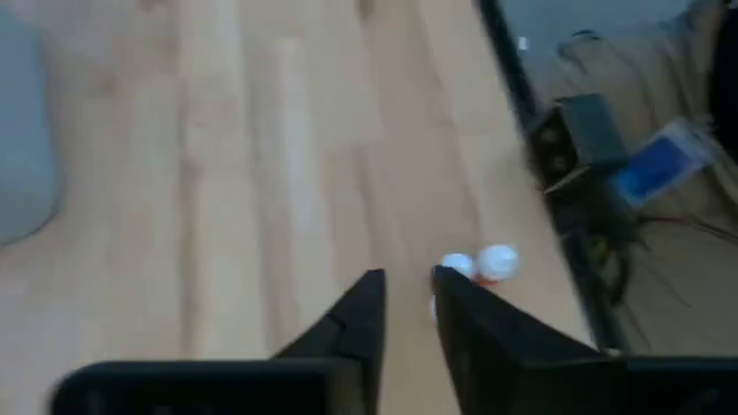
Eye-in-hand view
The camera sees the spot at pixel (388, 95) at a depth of 10 in.
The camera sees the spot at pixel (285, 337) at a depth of 8 in.
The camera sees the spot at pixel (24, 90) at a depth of 10 in.
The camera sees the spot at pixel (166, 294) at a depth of 9 in.
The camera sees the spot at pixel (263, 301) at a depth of 9 in.
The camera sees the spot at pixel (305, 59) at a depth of 11 in.
